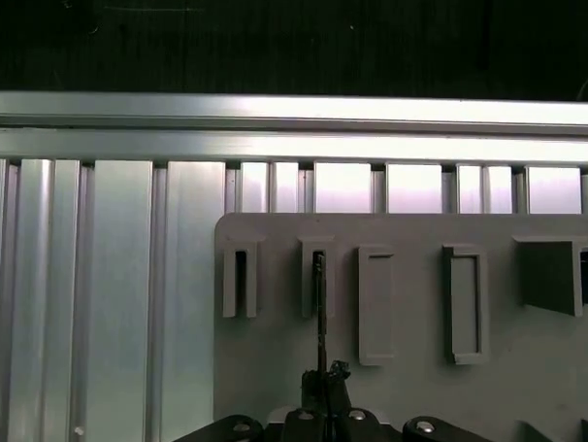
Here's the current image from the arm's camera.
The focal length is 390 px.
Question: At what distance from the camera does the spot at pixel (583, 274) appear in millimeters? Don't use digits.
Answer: One hundred ninety-nine millimetres.

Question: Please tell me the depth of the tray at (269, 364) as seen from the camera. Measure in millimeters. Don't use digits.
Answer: One hundred ninety-seven millimetres.

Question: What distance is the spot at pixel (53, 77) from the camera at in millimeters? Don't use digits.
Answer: One thousand twenty-three millimetres.

